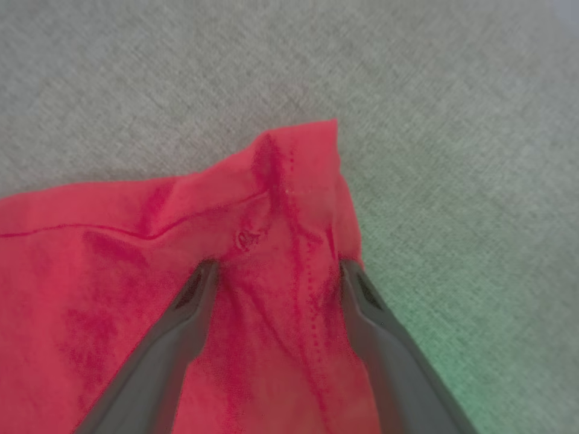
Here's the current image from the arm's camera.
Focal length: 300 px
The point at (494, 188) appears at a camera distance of 11 centimeters.
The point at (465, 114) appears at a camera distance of 11 centimeters.
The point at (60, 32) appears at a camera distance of 10 centimeters.
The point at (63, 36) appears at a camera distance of 10 centimeters.
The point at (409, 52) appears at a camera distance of 11 centimeters.
